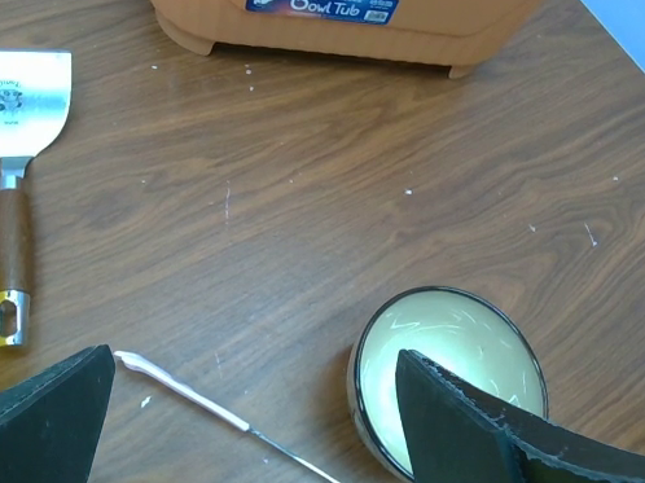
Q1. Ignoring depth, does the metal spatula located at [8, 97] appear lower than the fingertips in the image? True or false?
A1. False

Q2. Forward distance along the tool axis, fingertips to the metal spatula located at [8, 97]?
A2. Approx. 26.7 cm

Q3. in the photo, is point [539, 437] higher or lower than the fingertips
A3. Lower

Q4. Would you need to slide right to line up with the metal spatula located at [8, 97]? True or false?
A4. False

